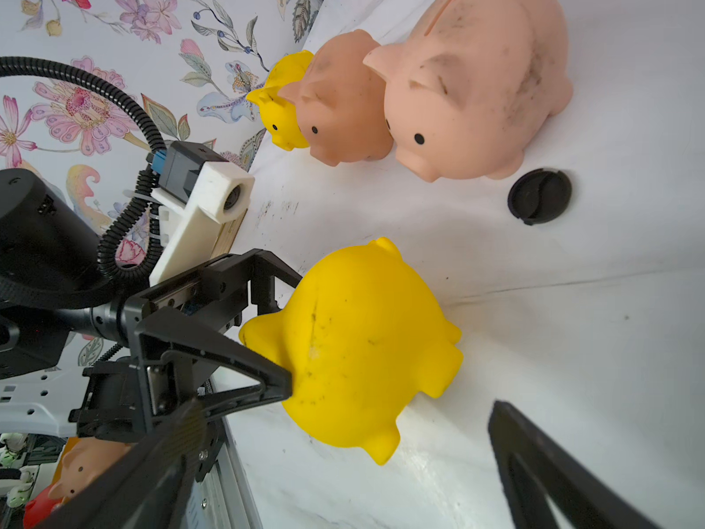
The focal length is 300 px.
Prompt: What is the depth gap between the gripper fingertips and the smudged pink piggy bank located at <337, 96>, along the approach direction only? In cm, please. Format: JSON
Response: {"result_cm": 22.9}

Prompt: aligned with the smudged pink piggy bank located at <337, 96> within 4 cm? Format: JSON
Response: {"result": false}

